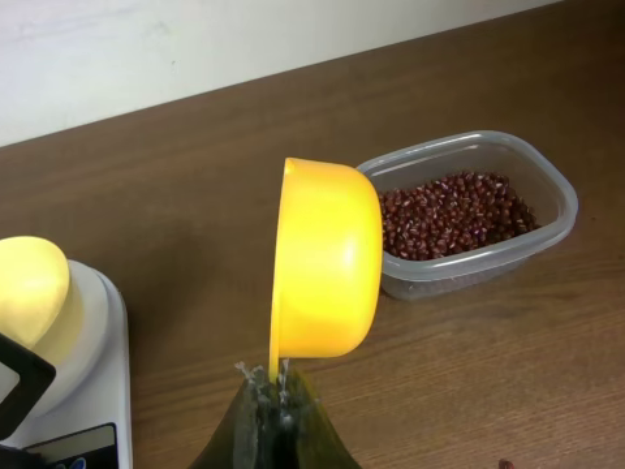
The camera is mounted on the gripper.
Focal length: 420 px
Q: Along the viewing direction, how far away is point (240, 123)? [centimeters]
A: 53 centimeters
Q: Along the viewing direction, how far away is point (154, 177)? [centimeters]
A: 48 centimeters
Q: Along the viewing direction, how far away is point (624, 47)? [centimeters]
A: 56 centimeters
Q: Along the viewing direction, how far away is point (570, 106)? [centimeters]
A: 49 centimeters
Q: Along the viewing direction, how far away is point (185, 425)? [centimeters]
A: 31 centimeters
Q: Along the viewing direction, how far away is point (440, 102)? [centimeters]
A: 52 centimeters
